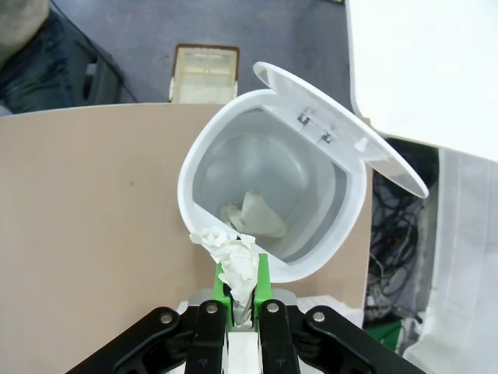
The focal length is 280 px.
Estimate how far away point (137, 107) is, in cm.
31.3
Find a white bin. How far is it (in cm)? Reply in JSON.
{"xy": [284, 143], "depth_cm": 27.3}
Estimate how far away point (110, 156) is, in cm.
31.1
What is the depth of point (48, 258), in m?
0.302
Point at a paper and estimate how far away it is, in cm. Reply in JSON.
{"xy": [239, 260], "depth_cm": 12.7}
